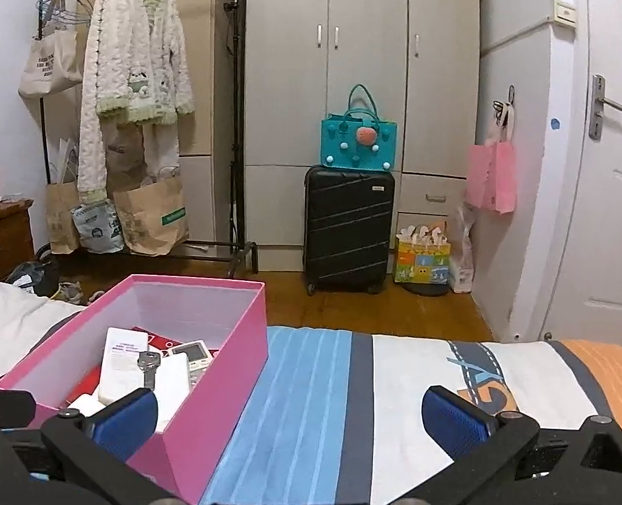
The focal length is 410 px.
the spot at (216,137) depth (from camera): 1.832 m.
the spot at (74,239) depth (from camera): 1.611 m.
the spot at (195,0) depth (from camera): 1.547 m.
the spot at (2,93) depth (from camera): 1.287 m.
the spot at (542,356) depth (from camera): 0.543 m.
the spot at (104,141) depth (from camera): 1.328 m.
